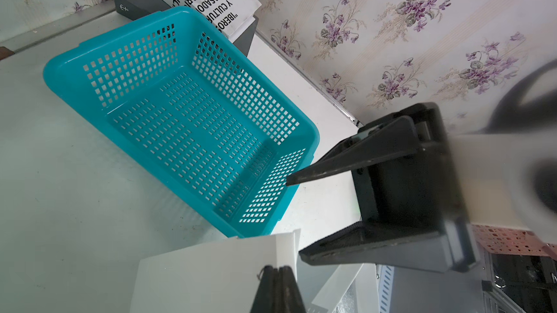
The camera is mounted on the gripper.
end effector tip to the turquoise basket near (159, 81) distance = 45.0 cm.
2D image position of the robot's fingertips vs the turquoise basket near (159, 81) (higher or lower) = Lower.
